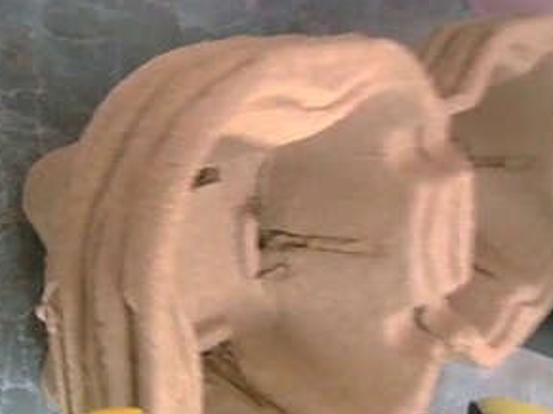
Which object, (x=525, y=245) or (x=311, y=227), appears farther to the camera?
(x=525, y=245)

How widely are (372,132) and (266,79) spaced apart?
53 mm

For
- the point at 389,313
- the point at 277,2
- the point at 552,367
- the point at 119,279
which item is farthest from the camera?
the point at 552,367

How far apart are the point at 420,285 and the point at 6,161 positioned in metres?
0.101

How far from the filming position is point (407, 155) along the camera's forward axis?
18.2 centimetres

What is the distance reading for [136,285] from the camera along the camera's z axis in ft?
0.380

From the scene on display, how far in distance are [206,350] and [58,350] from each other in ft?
0.194

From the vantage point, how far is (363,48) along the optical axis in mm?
151

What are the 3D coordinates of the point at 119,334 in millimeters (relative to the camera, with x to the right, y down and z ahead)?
(-25, 20, 120)

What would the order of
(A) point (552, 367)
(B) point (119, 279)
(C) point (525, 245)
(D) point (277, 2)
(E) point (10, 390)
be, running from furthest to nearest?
(A) point (552, 367)
(C) point (525, 245)
(D) point (277, 2)
(E) point (10, 390)
(B) point (119, 279)

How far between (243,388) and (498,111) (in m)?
0.146

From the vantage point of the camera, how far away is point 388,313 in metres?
0.190

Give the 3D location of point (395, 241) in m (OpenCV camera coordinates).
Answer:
(0.029, 0.008, 0.183)

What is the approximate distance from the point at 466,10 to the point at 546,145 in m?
0.087

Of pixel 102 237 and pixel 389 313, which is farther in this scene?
pixel 389 313

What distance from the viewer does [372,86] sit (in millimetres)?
157

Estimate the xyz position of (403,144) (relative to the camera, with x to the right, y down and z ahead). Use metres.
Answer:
(0.031, -0.015, 0.181)

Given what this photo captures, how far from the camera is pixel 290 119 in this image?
142 millimetres

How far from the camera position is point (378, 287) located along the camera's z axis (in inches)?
7.43

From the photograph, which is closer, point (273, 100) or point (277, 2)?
point (273, 100)

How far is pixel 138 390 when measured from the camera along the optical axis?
0.121 metres

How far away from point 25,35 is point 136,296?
0.244 ft

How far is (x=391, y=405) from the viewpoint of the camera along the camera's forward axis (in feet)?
0.618
